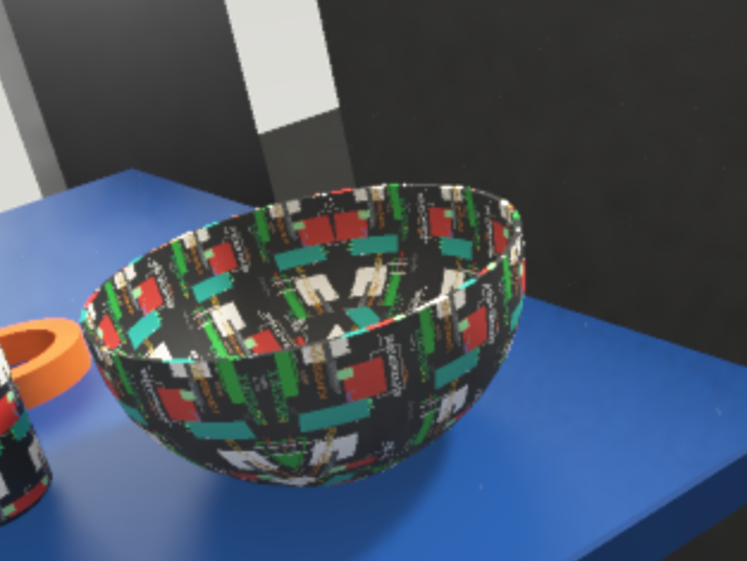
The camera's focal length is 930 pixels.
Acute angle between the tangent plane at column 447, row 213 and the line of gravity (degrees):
4
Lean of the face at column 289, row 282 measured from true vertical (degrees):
23
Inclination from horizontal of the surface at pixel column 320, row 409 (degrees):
79
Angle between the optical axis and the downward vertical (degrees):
69
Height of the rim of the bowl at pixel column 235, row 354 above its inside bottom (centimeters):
9
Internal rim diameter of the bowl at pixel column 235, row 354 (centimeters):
21
